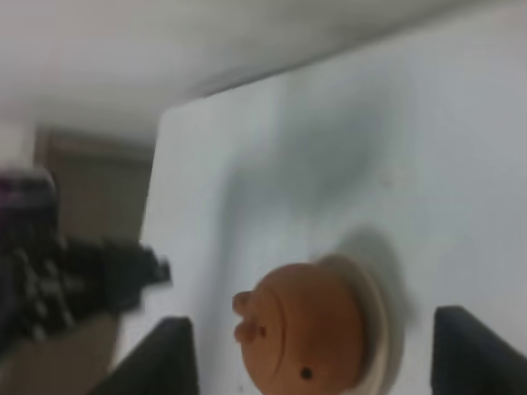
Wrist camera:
**Camera-to-teapot seen at (299, 333) range, in cm? Digits only.**
33.5

